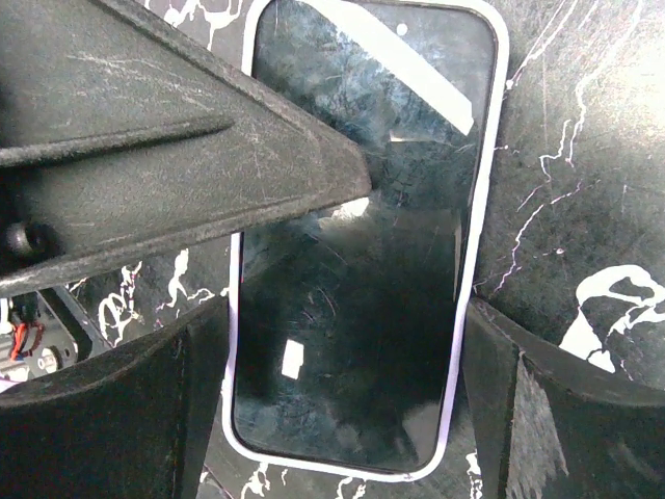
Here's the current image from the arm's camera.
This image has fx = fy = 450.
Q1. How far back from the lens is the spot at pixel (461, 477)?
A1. 0.160 m

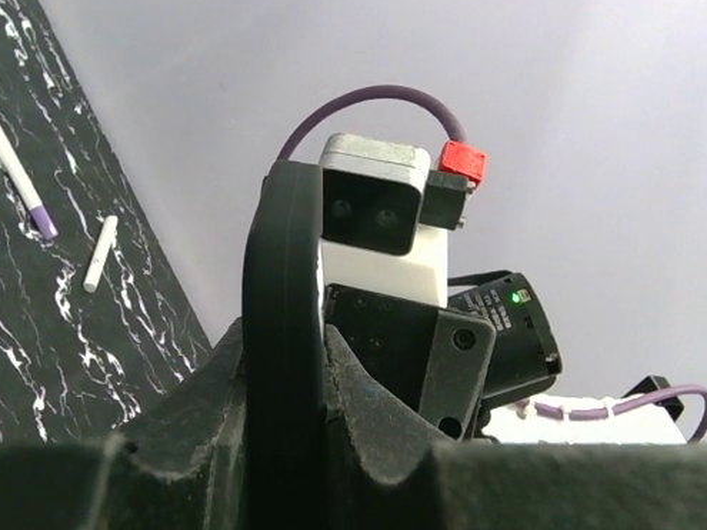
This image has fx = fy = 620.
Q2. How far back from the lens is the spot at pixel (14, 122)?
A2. 0.566 m

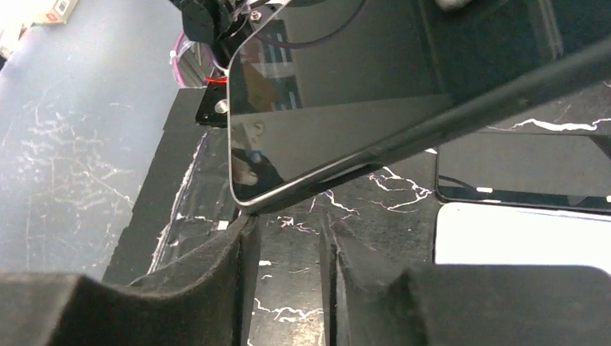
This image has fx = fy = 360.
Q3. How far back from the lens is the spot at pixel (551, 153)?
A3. 0.306 m

